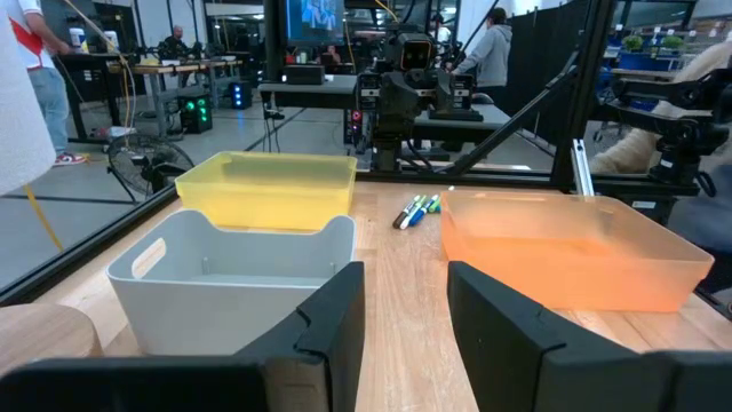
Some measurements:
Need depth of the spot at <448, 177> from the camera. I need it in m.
I'd say 0.757 meters.
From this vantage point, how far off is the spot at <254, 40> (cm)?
About 489.3 centimeters.
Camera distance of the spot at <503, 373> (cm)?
Maybe 7.2 centimeters.
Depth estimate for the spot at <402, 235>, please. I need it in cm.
Looks like 54.1 centimeters.
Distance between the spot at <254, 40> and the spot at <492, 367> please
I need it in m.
I get 5.548 meters.
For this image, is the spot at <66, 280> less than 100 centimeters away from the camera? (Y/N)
Y
